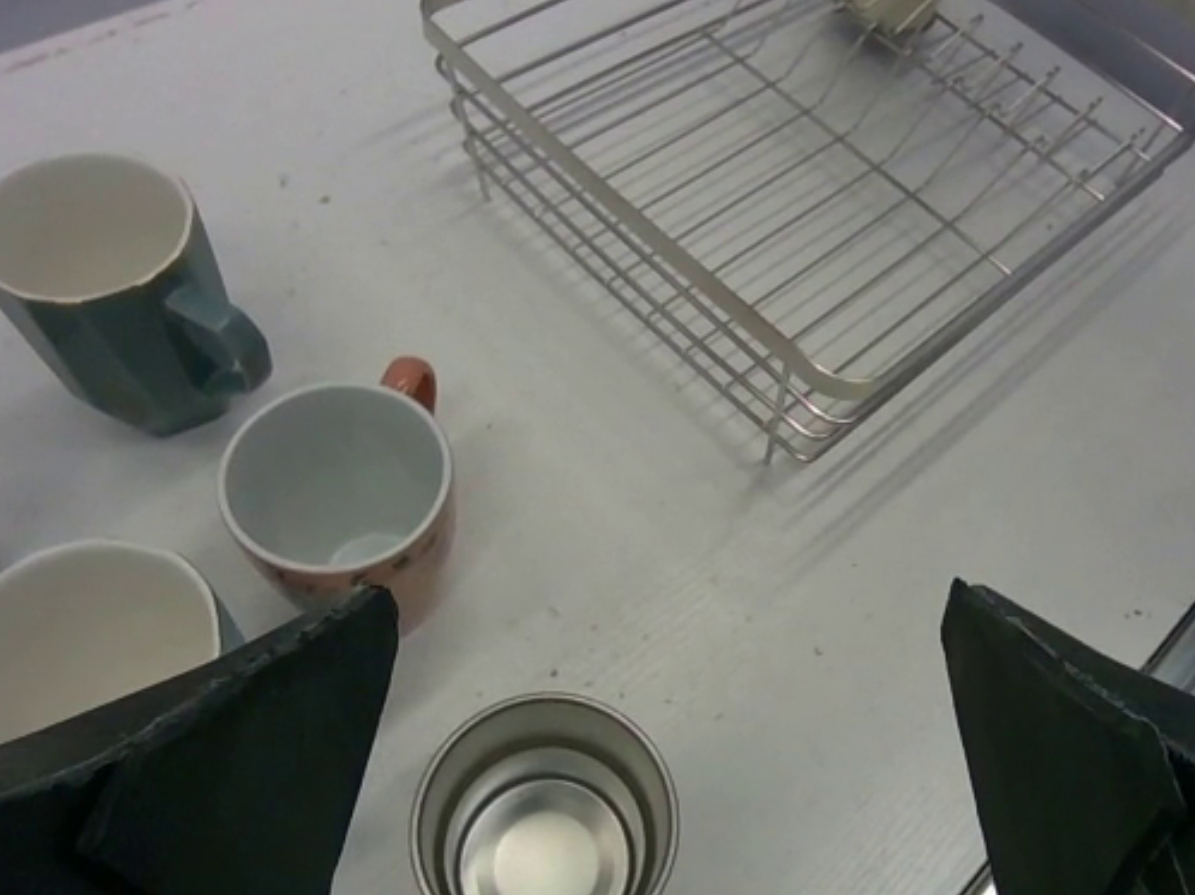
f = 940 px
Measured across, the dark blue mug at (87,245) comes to 0.083 m.
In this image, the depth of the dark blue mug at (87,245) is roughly 0.384 m.
